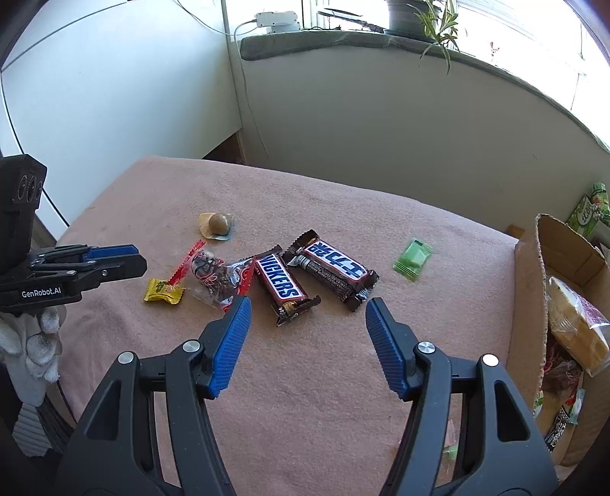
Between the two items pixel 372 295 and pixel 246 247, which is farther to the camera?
pixel 246 247

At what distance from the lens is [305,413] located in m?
0.132

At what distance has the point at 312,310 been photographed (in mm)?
186

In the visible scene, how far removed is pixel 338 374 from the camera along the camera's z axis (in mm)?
150

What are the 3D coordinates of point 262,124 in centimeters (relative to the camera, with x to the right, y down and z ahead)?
(-14.1, -37.3, 67.8)

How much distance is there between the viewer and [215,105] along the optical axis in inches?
23.11

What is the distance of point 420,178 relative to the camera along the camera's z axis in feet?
1.972

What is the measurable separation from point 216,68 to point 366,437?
816 mm

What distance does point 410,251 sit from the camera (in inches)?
8.17

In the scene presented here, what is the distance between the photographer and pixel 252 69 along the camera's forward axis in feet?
1.778

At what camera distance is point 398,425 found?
0.387 feet

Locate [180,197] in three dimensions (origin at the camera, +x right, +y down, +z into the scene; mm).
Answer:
(-174, -61, 291)

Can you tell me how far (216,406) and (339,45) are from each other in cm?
67.8

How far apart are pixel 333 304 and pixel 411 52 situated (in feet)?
1.827

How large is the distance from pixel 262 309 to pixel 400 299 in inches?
4.61

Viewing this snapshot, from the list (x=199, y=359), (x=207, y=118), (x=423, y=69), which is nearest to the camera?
(x=199, y=359)

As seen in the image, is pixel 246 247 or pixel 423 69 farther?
pixel 423 69

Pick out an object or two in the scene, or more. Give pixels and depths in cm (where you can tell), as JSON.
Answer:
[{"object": "cardboard box", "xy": [528, 290]}, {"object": "bar reading Snickers", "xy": [283, 284], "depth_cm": 18.0}, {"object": "green packet", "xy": [413, 260], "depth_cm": 20.1}]
